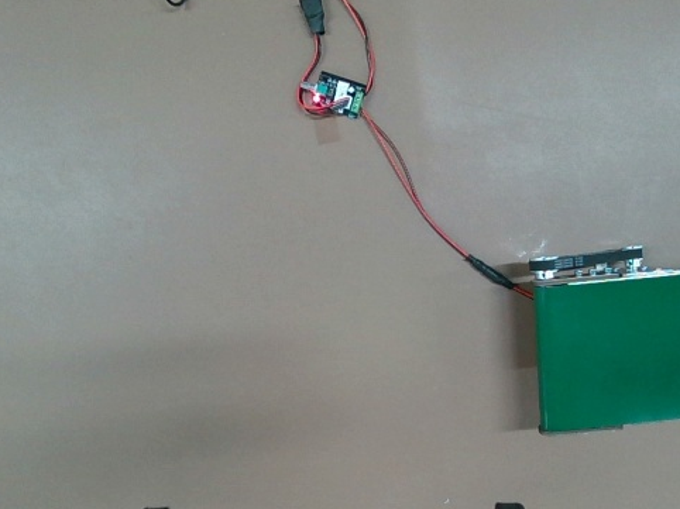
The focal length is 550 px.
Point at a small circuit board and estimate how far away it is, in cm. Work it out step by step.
Location: (333, 88)
Edges: (315, 87), (361, 102)
Span in pixels = √((361 − 315)² + (102 − 87)²) = 48 px
Actual span ≈ 4.9 cm
Distance from the camera = focal length × actual span / span in pixels = 550 × 4.9 / 48 = 56.1 cm
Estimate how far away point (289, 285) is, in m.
0.595
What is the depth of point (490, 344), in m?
0.606
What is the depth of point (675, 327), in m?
0.533
